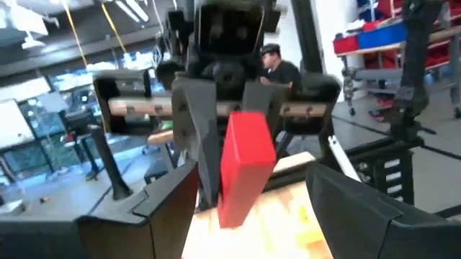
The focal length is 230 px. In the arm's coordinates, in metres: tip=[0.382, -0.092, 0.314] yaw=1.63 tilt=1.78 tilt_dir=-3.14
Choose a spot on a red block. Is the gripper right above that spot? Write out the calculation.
Red block: at (248, 152)
Where the gripper would land: (254, 172)
Offset right in the image ≈ 0.000 m
Offset up in the image ≈ -0.017 m (as if seen from straight overhead; perspective puts the point's pixel above the landing spot)
Image right, in the arm's axes = (cos(yaw), sin(yaw)) = (cos(1.63), sin(1.63)) = (-0.059, 0.998)
Image up, in the arm's axes = (-sin(yaw), cos(yaw)) = (-0.998, -0.059)
Move = offset right × image right + offset up × image up = 0.000 × (-0.059, 0.998) + (-0.017) × (-0.998, -0.059) = (0.017, 0.001) m
Goal = tip + move = (0.382, -0.092) + (0.017, 0.001) = (0.399, -0.091) m
Distance to move = √(0.017² + 0.001²) = 0.017 m
Lined up (within 0.02 m)? 0.017 < 0.02, so yes
